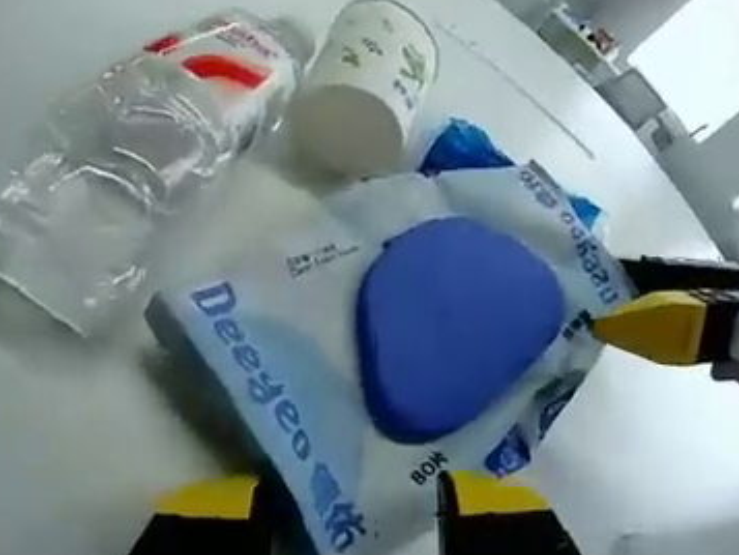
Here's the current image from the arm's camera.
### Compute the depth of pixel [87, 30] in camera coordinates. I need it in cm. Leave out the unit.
17.0

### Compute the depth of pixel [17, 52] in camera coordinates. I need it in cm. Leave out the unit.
13.9

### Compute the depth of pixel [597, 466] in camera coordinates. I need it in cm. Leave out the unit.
21.8

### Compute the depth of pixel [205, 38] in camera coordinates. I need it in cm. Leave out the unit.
12.4

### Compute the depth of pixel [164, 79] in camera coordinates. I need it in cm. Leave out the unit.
10.7

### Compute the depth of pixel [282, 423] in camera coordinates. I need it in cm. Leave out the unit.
11.5

